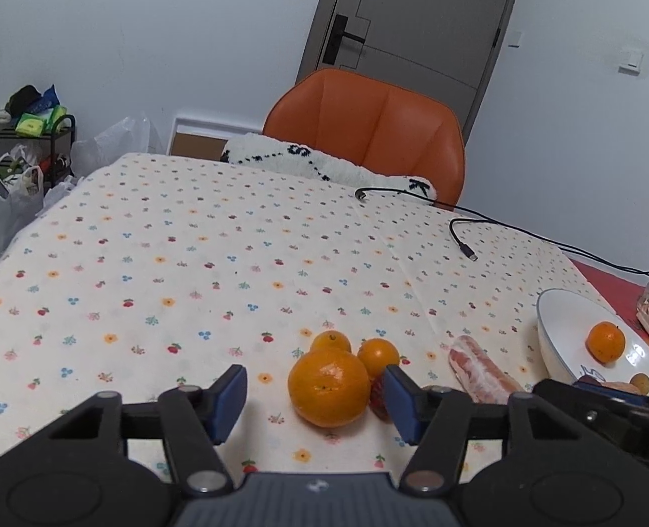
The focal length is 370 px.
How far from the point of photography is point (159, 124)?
149.3cm

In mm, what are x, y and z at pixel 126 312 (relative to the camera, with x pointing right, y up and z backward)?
(-119, -28, -200)

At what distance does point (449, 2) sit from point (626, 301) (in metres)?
1.531

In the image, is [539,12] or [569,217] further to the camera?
[539,12]

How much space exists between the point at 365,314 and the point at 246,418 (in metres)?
0.126

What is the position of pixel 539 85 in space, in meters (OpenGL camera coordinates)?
(0.888, 0.750, -1.225)

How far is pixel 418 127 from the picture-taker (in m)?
0.835

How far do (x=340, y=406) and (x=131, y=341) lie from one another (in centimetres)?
11.8

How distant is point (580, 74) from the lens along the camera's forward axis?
100.0 cm

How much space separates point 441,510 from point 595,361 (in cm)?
35.1

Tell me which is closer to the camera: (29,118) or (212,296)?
(212,296)

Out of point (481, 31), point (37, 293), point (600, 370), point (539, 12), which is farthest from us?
point (481, 31)

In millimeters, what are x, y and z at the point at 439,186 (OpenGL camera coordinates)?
(259, 175, -801)

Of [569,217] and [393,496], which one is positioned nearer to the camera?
[393,496]

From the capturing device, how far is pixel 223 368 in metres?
0.189

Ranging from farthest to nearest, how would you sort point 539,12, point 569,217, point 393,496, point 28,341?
1. point 539,12
2. point 569,217
3. point 28,341
4. point 393,496

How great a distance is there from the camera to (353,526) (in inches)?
1.84

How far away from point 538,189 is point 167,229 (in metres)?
1.350

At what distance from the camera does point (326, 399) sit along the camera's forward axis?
0.160m

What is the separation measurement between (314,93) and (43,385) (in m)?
0.843

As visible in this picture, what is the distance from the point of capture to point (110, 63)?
1.288m

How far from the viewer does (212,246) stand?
0.942 feet

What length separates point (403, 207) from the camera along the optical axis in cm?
50.5
